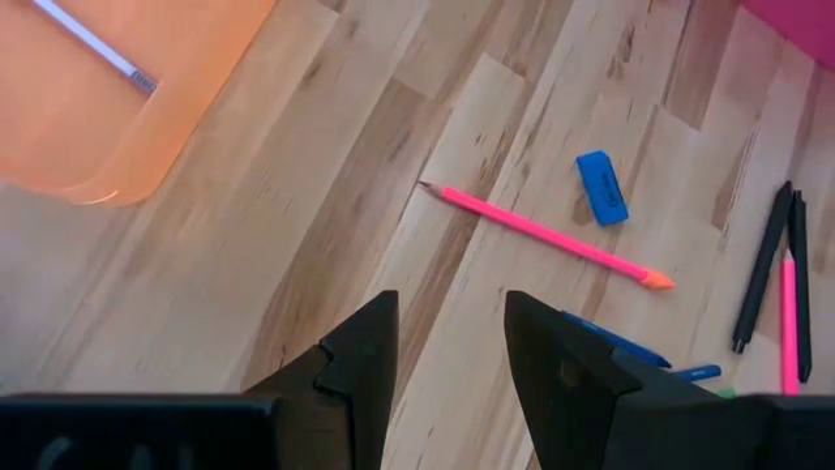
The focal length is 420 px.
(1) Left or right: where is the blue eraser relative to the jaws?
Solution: right
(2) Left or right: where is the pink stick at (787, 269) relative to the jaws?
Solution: right
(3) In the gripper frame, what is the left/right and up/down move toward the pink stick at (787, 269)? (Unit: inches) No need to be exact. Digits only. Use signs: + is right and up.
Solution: [11, -3]
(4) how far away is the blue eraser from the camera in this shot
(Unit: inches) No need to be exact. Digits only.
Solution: 11
